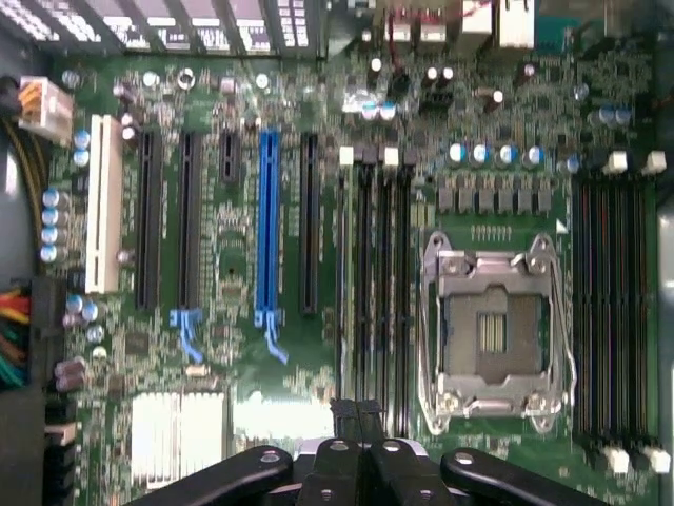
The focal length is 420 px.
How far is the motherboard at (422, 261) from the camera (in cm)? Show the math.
Actual size: about 32.5 cm
Endpoints: (44, 262), (655, 261)
Apparent size = sqrt((655 - 44)^2 + (262 - 261)^2) = 611 px
Distance from the camera = focal length * actual size / apparent size = 420 * 32.5 / 611 = 22.3 cm
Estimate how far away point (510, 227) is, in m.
0.222
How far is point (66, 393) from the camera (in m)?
0.212
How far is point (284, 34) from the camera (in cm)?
20.0
